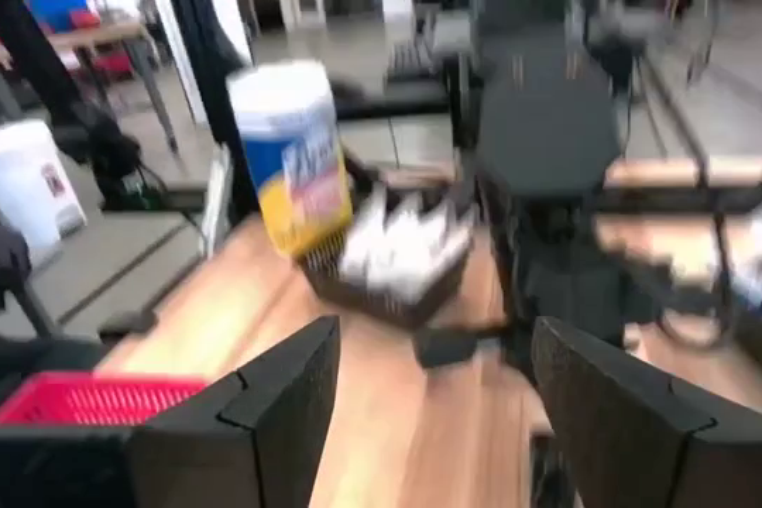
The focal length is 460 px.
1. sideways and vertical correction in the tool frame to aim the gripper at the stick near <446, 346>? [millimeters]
To line the gripper up with the stick near <446, 346> in its own frame, it should move 19 millimeters to the right and 86 millimeters down.
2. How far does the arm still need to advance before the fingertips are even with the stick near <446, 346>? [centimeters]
I'd say 13.5 centimeters.
